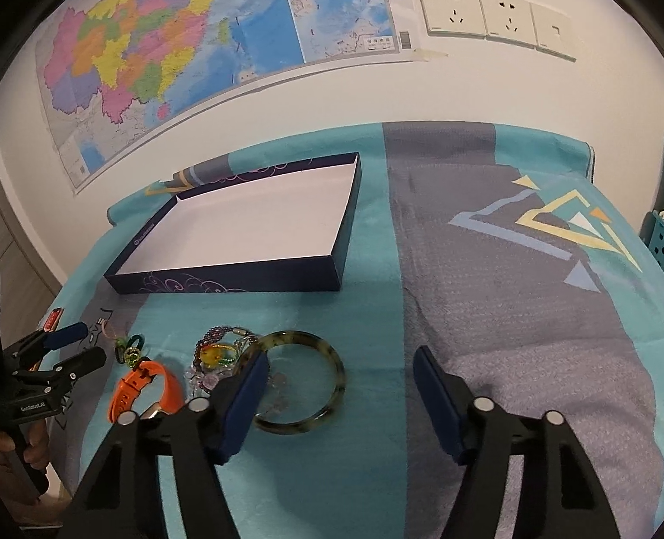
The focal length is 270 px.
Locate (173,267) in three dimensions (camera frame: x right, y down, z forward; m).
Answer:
(-0.176, -0.004, 0.256)

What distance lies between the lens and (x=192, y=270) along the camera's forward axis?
0.631 ft

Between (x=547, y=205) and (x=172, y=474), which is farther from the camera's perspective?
(x=547, y=205)

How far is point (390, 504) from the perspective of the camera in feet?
0.26

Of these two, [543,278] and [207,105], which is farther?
[207,105]

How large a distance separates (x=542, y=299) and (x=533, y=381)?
62mm

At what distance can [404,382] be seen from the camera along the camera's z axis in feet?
0.41

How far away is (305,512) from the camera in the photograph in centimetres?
8.3

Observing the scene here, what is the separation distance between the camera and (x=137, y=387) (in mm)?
146

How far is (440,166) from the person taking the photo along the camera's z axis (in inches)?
10.95

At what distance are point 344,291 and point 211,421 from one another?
0.13 metres

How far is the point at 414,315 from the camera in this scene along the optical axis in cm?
15.2

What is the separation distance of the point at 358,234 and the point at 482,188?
5.75 inches

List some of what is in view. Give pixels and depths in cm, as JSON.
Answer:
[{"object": "box", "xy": [337, 264], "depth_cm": 17.3}, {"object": "teal-grey blanket", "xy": [488, 315], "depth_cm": 13.8}]

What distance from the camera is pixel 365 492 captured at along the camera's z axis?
8.6 cm

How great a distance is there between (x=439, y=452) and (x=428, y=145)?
368mm

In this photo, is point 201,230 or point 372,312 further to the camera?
point 201,230

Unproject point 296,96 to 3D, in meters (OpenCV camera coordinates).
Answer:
(-0.055, -0.260, 0.334)
